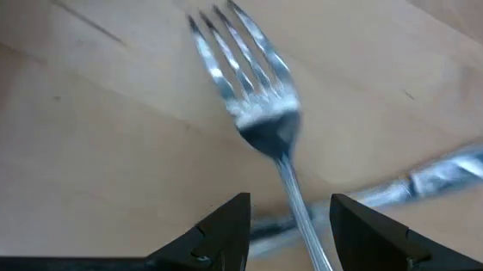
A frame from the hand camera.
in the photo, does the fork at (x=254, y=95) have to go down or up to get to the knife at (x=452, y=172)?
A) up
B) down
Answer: B
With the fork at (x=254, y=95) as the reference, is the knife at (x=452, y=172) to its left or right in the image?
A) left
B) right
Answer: B
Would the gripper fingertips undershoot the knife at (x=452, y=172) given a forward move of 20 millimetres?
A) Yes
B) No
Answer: A
